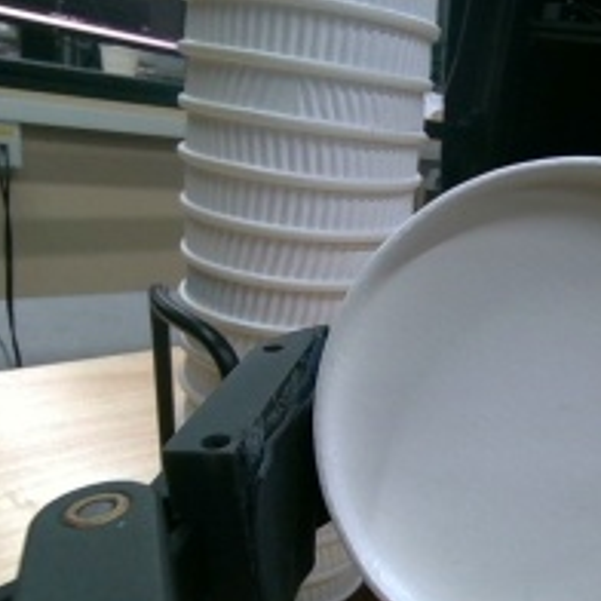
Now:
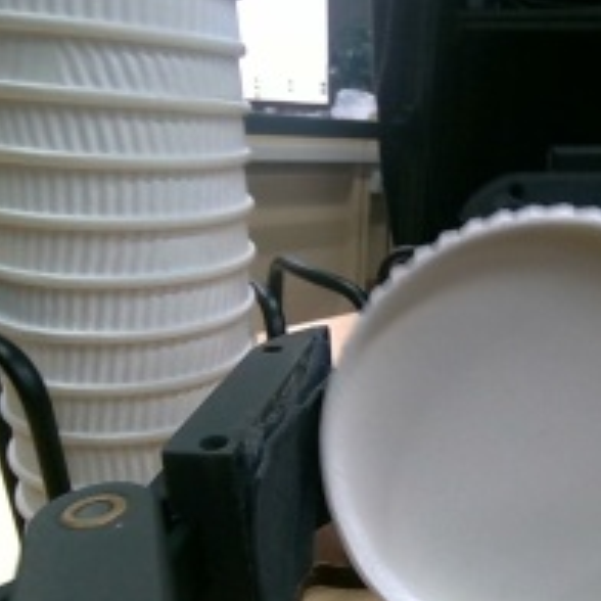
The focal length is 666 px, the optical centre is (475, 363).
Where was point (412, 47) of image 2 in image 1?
[484, 52]
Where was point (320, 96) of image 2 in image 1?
hidden
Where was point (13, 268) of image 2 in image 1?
[223, 263]
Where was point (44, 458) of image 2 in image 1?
hidden
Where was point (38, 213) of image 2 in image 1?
[255, 218]
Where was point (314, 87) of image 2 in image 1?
hidden
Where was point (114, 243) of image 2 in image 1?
[314, 250]
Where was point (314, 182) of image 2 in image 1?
hidden
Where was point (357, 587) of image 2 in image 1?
hidden
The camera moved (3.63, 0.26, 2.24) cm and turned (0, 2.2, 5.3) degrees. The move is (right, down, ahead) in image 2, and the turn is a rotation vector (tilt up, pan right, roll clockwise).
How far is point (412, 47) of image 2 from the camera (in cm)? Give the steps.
Same point in image 1: (484, 52)
Lens distortion: small
Without the rotation = (484, 52) rotated by (0, -2.2, -5.3) degrees = (430, 53)
Parallax in x = 430 − 412 = 18 px
Pixels from centre = 430 − 475 = -45 px
Depth = (focal length × move right − pixels from centre × move ahead) / parallax = (666 × 3.63 − (-45) × 2.24) / 18 = (2417.58 − (-100.8)) / 18 = 2518.38 / 18 = 139.9 cm
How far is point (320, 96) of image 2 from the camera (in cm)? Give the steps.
Same point in image 1: hidden, so can't triangulate
Depth ≈ 201.3 cm
